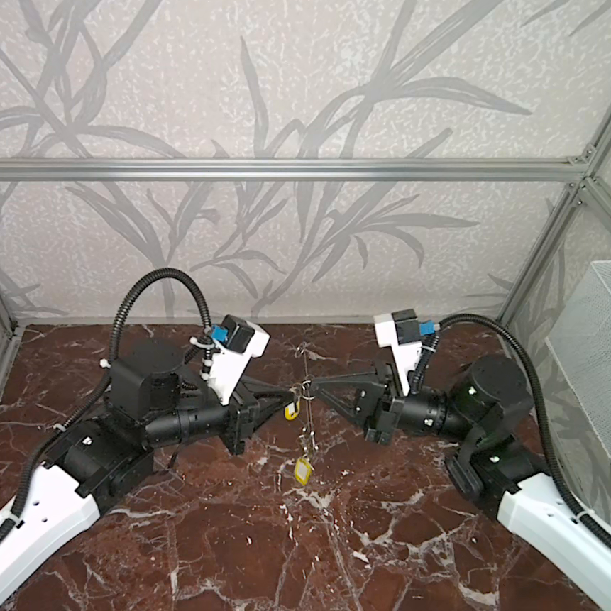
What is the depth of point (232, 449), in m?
0.586
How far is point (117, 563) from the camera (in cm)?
87.6
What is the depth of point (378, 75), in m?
0.871
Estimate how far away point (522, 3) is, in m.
0.795
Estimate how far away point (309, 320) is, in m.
1.264
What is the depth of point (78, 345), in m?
1.205
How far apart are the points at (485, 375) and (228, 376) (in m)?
0.270
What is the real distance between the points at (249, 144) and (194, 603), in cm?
80.3
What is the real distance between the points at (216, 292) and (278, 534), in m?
0.583
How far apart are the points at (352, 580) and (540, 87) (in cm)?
88.6
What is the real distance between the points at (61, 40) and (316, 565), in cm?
94.5
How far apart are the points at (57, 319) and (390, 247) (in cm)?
79.2
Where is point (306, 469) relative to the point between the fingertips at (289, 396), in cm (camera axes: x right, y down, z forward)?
2.2, 9.2, 0.7
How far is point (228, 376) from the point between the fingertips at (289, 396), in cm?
11.1
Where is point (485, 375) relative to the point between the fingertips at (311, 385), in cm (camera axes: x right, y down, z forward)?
16.9, -1.4, -9.4
